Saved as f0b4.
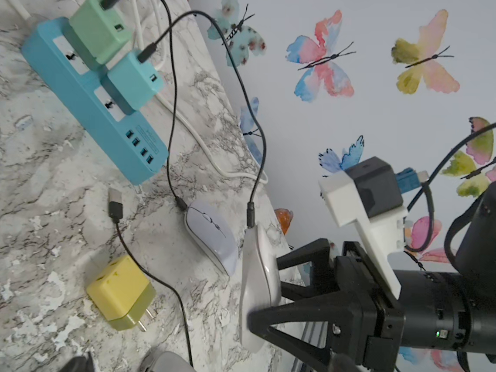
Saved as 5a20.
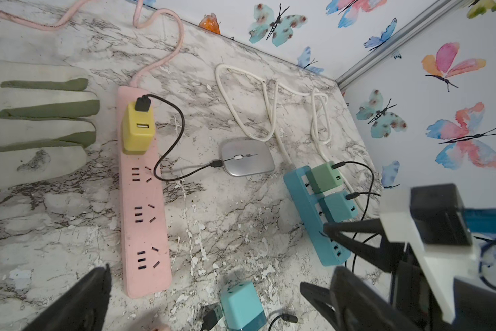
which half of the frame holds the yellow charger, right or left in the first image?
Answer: left
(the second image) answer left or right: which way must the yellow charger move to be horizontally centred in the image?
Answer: right
